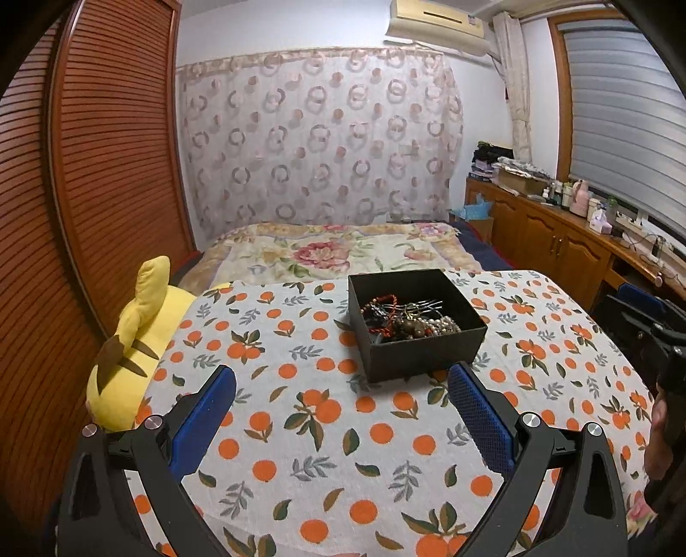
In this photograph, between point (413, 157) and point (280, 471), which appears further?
point (413, 157)

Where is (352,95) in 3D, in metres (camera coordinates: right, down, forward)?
(0.072, -1.516, 1.620)

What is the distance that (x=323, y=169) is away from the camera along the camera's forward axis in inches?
75.71

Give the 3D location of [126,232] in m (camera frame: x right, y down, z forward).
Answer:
(-0.729, -0.202, 0.649)

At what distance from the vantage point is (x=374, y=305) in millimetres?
335

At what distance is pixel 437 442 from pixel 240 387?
0.203 metres

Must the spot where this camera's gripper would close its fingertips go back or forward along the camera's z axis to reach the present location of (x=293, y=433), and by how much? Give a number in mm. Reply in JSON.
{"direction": "forward", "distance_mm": 81}

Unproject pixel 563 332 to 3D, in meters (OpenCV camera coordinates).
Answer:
(0.343, 0.063, 0.301)

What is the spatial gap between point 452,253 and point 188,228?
4.272 feet

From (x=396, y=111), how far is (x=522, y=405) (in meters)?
2.157

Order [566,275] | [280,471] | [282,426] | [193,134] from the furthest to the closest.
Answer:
[193,134], [566,275], [282,426], [280,471]

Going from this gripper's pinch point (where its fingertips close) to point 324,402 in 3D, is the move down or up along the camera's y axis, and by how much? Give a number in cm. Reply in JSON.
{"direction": "down", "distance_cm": 7.3}

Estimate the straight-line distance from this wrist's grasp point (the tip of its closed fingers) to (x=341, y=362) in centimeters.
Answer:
16.1

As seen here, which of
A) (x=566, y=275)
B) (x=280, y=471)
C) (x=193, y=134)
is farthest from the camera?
(x=193, y=134)

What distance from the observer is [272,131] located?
1.710 metres

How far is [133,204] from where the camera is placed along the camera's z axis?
67.7cm

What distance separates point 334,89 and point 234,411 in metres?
2.150

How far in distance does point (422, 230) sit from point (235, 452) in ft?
4.721

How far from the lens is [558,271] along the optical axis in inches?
45.49

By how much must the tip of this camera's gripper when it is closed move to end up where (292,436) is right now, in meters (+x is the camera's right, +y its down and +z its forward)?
(-0.045, 0.095, 0.079)

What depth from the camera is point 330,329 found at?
0.334 metres

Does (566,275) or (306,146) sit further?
(306,146)

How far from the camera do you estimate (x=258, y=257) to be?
1.137 m

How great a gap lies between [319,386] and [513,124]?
7.935ft

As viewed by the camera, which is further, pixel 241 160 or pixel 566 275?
pixel 241 160

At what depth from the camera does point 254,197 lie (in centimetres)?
196.5

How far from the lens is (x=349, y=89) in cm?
158.9
